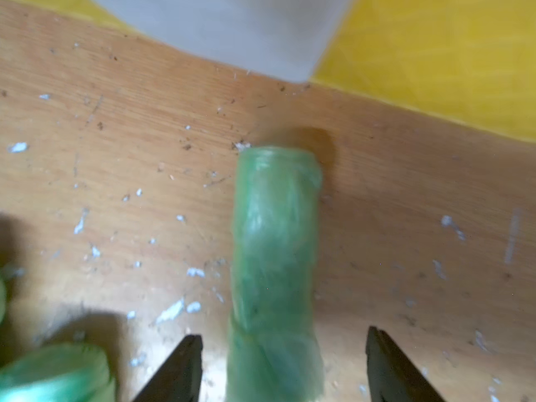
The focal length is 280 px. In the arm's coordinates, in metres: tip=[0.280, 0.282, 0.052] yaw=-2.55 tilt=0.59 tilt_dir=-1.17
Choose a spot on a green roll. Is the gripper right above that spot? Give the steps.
Green roll: pixel (274, 370)
Going straight down, the gripper lands at: (276, 335)
Gap right in the picture: about -0.001 m
Gap up in the picture: about -0.012 m
Picture right, in the arm's axes = (cos(yaw), sin(yaw)) = (cos(-2.55), sin(-2.55)) = (-0.830, -0.558)
Picture up, in the arm's axes = (-sin(yaw), cos(yaw)) = (0.558, -0.830)
Move = gap right * picture right + gap up * picture up = -0.001 * (-0.830, -0.558) + (-0.012) * (0.558, -0.830) = (-0.006, 0.011) m
New position = tip + move = (0.280, 0.282) + (-0.006, 0.011) = (0.274, 0.293) m
Distance to move = sqrt((-0.006)^2 + 0.011^2) = 0.013 m
Lined up (within 0.02 m)? 0.013 < 0.02, so yes
